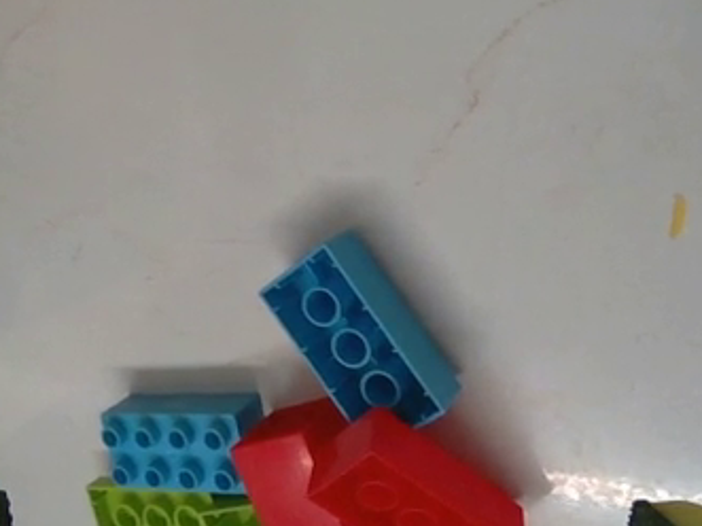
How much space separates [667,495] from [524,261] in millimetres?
83

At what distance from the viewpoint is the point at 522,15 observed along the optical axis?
0.784 ft

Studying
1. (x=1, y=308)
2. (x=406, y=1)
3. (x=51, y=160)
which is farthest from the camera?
(x=1, y=308)

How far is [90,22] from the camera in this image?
0.982ft

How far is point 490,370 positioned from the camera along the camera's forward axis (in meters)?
0.272

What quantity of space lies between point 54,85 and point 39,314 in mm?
99

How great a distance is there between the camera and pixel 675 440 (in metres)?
0.254

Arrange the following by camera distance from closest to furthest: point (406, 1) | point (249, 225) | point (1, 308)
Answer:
point (406, 1), point (249, 225), point (1, 308)

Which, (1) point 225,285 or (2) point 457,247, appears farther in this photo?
(1) point 225,285

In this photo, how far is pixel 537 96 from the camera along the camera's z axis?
243 mm

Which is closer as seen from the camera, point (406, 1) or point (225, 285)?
point (406, 1)

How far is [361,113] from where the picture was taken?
0.266 metres

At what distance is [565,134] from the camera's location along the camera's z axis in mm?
243

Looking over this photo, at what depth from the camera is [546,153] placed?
9.71 inches

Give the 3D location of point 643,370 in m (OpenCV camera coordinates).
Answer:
(0.086, 0.032, 0.252)

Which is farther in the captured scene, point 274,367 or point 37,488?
point 37,488

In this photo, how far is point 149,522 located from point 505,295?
177mm

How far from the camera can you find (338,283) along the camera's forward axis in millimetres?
263

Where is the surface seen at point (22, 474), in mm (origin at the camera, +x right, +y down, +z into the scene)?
(-152, 97, 379)

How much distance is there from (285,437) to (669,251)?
13.2 centimetres

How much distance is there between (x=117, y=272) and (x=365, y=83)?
5.10 inches

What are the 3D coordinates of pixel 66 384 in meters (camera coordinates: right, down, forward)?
(-0.122, 0.052, 0.352)

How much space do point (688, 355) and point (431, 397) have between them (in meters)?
0.075
